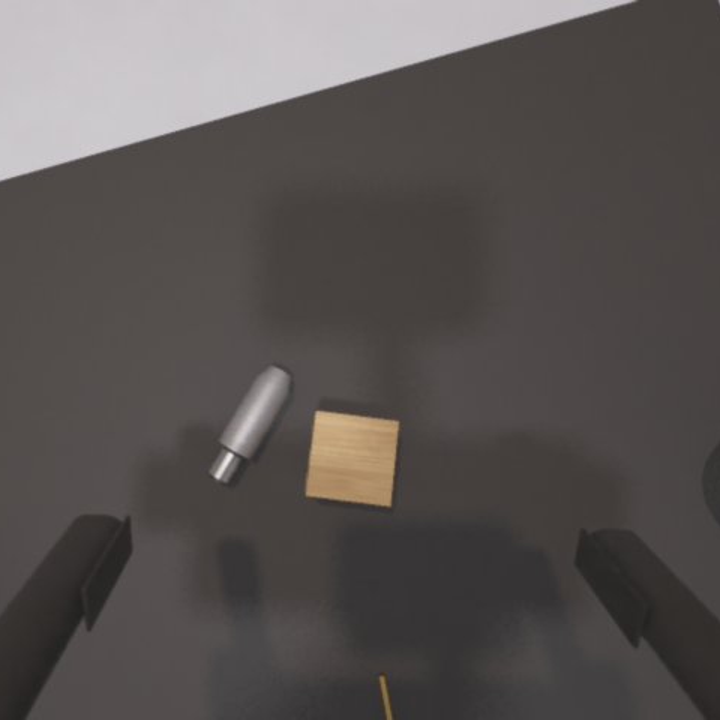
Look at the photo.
L/R offset from the jaws to the plug	1.4 in left.
TCP correction for the point at 599,38	5.0 in right / 5.9 in up.
the cube at 351,458 vs the point at 599,174 gripper proximity	The cube at 351,458.
